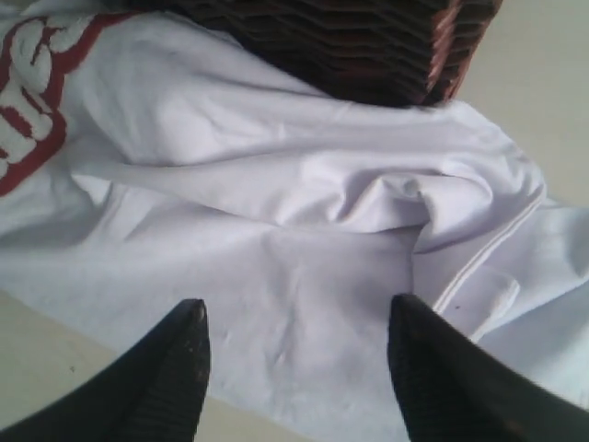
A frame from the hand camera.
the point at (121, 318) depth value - 28.6 centimetres.
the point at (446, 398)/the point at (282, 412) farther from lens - The point at (282, 412).
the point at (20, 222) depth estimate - 29.8 centimetres.
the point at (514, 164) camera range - 25.0 centimetres.
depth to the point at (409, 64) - 17.8 centimetres.
